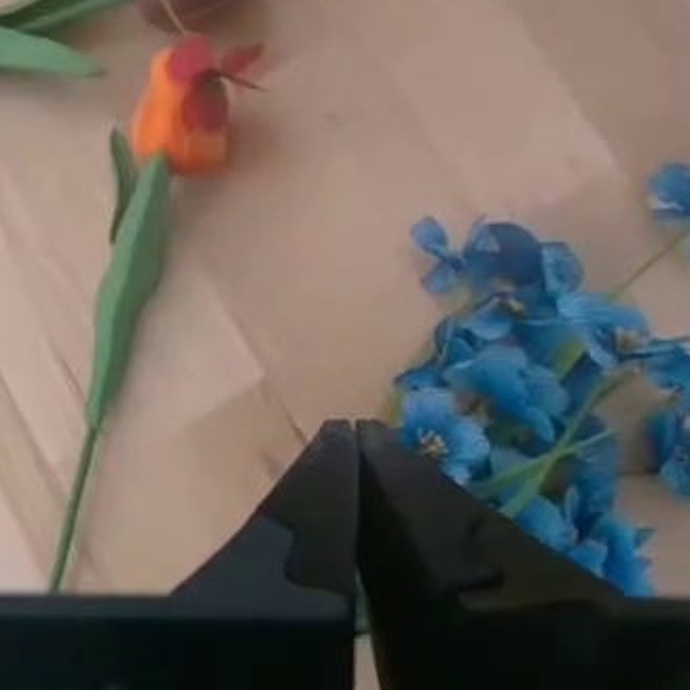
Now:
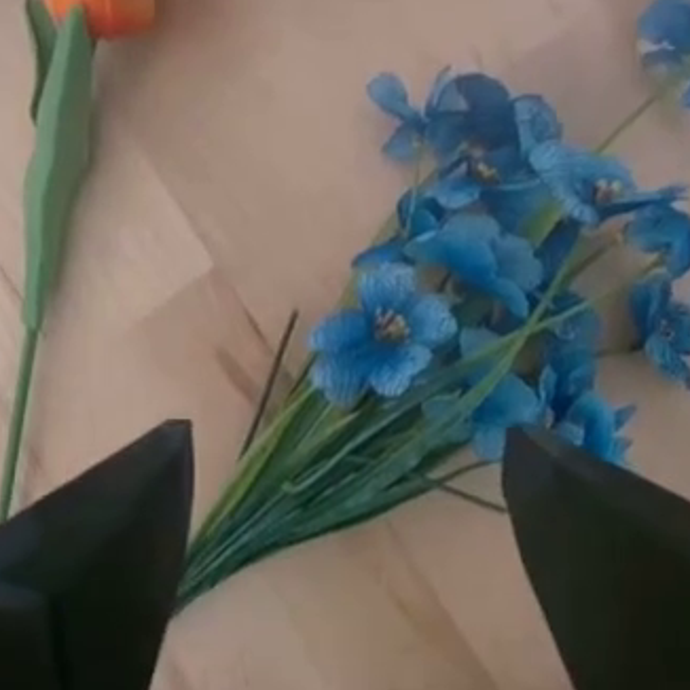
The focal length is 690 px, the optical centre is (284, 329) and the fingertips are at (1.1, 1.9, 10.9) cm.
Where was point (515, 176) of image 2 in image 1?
[540, 311]
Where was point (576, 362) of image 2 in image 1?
[598, 484]
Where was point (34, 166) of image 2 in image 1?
[108, 283]
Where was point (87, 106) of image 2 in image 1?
[160, 234]
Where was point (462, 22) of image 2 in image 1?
[494, 175]
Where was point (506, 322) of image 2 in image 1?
[534, 444]
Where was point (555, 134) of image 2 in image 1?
[577, 276]
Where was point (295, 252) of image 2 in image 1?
[338, 366]
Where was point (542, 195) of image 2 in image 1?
[566, 332]
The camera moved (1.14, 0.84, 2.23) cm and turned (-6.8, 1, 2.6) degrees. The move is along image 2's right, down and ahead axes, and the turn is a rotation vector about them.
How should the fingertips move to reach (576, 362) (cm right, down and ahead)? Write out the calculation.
Same point in image 1: (598, 484)
Lens distortion: small
Without the rotation = (598, 484) rotated by (6.8, -1, -2.6) degrees = (583, 385)
Disparity in y = 385 - 362 = 23 px
Pixels from centre = 385 - 329 = 56 px
Depth = (focal length · move down - pixels from centre · move ahead) / disparity = (690 · 0.84 - 56 · 2.23) / 23 = (579.6 - 124.88) / 23 = 454.72 / 23 = 19.8 cm
Right of the camera = (x - centre x) · depth / focal length = (576 - 284) · 19.8 / 690 = 8.4 cm
Down from the camera = (y - centre y) · depth / focal length = (362 - 329) · 19.8 / 690 = 0.9 cm
From the fingertips = (right, down, depth) - fingertips = (8.4, 0.9, 19.8) - (1.1, 1.9, 10.9) = (7.3, -1.0, 8.9) cm
Between the fingers? no
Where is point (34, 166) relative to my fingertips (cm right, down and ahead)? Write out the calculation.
Same point in image 1: (108, 283)
Lens distortion: small
Without the rotation = (108, 283) rotated by (6.8, -1, -2.6) degrees = (89, 208)
Disparity in x = 89 - 34 = 55 px
Pixels from centre = 89 - 284 = -195 px
Depth = (focal length · move right - pixels from centre · move ahead) / disparity = (690 · 1.14 - (-195) · 2.23) / 55 = (786.6 - (-434.85)) / 55 = 1221.45 / 55 = 22.2 cm
Right of the camera = (x - centre x) · depth / focal length = (34 - 284) · 22.2 / 690 = -8.0 cm
Down from the camera = (y - centre y) · depth / focal length = (166 - 329) · 22.2 / 690 = -5.2 cm
From the fingertips = (right, down, depth) - fingertips = (-8.0, -5.2, 22.2) - (1.1, 1.9, 10.9) = (-9.1, -7.1, 11.3) cm
Between the fingers? no
